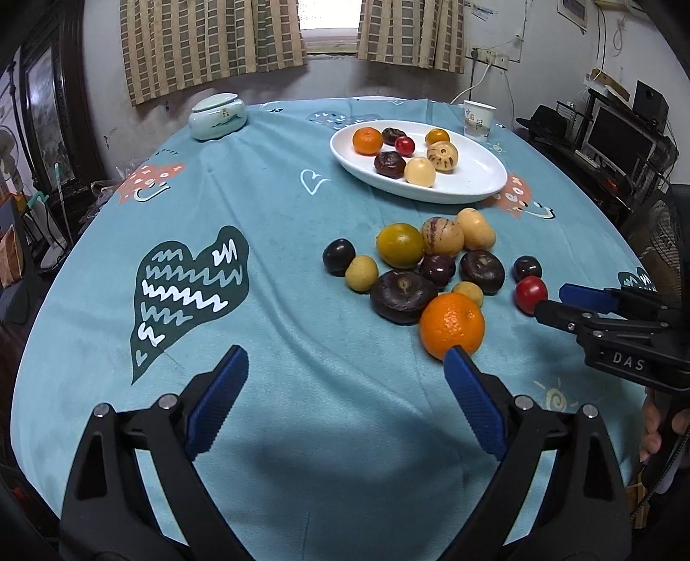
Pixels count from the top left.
the surface at (241, 471) z-depth ... 4.5 inches.
distance camera to the surface at (490, 113) ... 15.9 inches.
the surface at (498, 236)/the surface at (404, 402) closer to camera ... The surface at (404, 402).
straight-line distance the surface at (241, 471) to the surface at (498, 236) ... 12.2 inches.
the surface at (129, 369) vs the surface at (263, 237) closest ... The surface at (129, 369).
the surface at (365, 492)–the surface at (490, 113) distance ... 23.8 inches.
